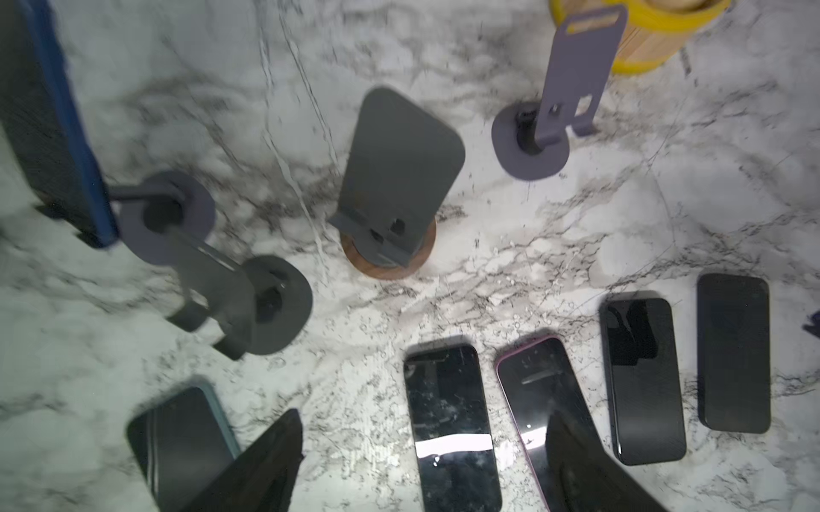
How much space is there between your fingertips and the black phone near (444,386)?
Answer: around 7.0in
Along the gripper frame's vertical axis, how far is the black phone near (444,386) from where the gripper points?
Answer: 4.9in down
